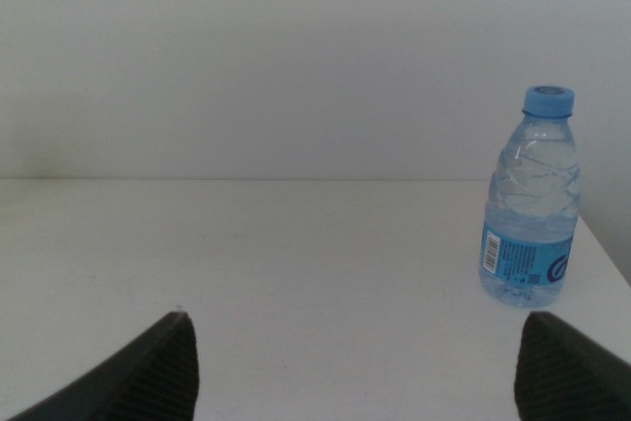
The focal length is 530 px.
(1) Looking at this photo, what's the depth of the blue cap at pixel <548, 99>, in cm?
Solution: 35.0 centimeters
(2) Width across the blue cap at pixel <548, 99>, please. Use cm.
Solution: 3.0 centimeters
